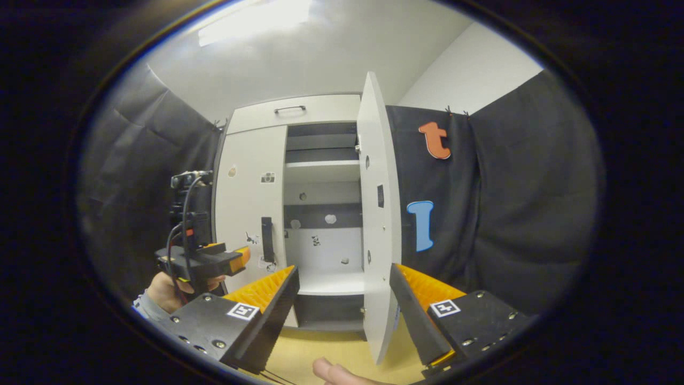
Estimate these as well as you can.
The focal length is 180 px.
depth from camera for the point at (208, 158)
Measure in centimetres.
87.1 cm
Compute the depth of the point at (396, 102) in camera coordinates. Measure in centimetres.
198.9 cm
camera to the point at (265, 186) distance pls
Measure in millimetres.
475 mm
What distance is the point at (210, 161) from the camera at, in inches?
35.3 in
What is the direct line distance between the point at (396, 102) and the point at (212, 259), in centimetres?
259.1 cm
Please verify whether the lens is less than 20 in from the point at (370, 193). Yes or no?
yes
